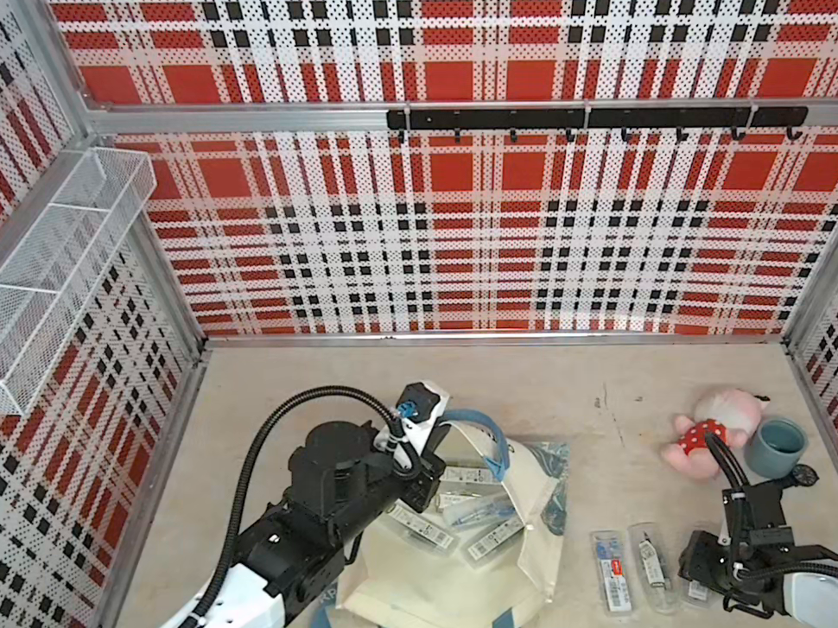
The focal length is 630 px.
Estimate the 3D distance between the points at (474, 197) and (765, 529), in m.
0.672
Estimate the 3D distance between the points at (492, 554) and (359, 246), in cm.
58.5
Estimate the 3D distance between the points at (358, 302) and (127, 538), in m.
0.573
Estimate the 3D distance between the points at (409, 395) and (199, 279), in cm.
73.1
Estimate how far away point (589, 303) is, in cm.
125.3
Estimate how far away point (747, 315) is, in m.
1.233
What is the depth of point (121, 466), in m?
1.035
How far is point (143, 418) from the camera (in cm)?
110.5
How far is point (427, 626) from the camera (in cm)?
82.4
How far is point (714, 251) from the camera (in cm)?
114.2
